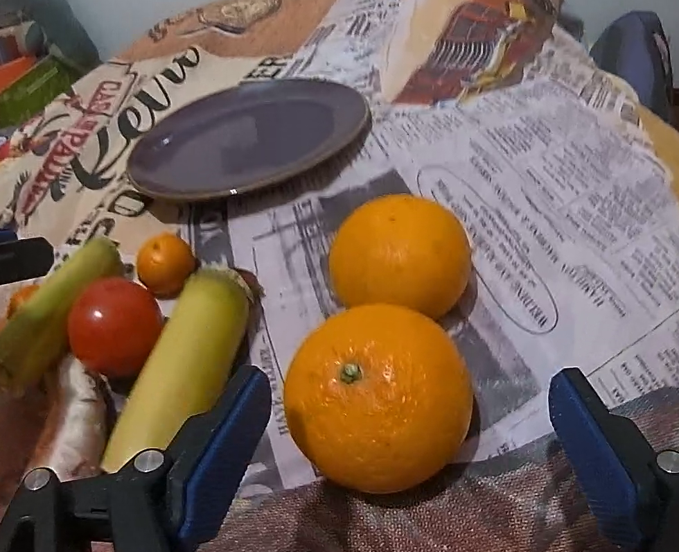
how far the point at column 291, row 115 from the point at column 297, row 2
A: 14.3 inches B: 7.0 inches C: 58.9 inches D: 29.0 inches
A
What is the true 3D distance from the point at column 434, row 130 to the point at column 632, row 170?
A: 10.0 inches B: 17.9 inches C: 5.6 inches D: 32.2 inches
C
How far is the point at column 632, row 170 from where the picture was taken?
A: 8.9 inches B: 4.6 inches
A
does the point at column 297, row 2 sit further than 11 inches away from the lens
A: Yes B: No
A
Need the farther of the point at column 596, row 453 and the point at column 434, row 130 from the camera.
A: the point at column 434, row 130 B: the point at column 596, row 453
A
